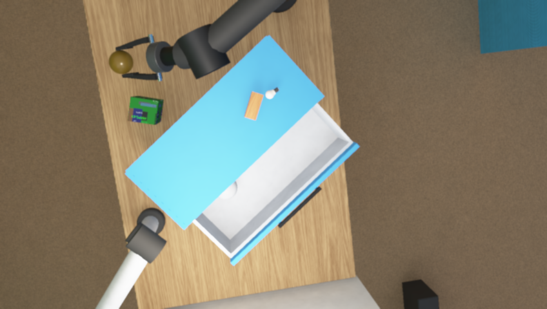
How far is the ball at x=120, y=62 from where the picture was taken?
About 129 cm.

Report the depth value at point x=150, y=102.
It's roughly 132 cm from the lens.

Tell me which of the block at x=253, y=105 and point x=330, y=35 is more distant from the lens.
I'd go with point x=330, y=35.

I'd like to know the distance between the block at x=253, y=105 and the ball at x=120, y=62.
~43 cm

